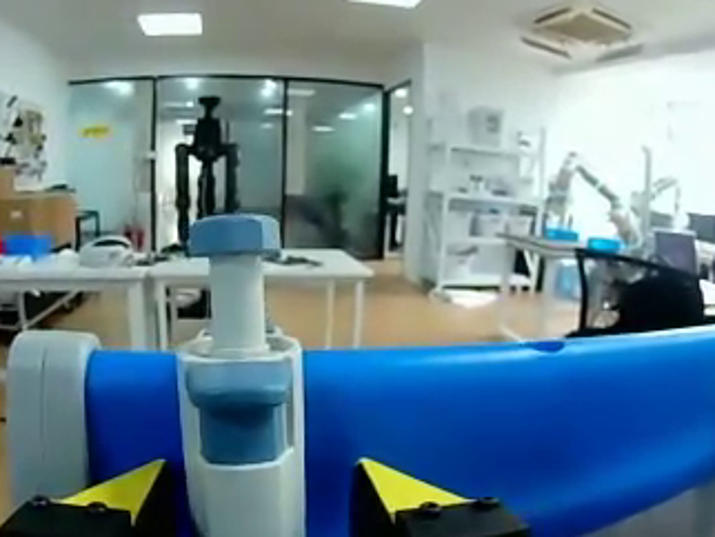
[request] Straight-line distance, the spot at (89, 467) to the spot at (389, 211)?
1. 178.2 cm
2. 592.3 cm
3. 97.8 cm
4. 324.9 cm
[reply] 2. 592.3 cm
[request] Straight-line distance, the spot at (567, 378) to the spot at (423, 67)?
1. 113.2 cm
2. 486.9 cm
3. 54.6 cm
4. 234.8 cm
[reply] 2. 486.9 cm
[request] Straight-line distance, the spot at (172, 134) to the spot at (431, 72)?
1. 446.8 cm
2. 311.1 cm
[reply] 2. 311.1 cm
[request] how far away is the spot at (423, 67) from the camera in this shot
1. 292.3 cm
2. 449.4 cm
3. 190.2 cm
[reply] 2. 449.4 cm
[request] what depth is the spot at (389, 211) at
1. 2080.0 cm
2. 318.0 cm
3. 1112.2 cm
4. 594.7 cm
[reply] 4. 594.7 cm
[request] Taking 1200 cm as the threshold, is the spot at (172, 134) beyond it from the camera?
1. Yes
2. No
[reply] 2. No
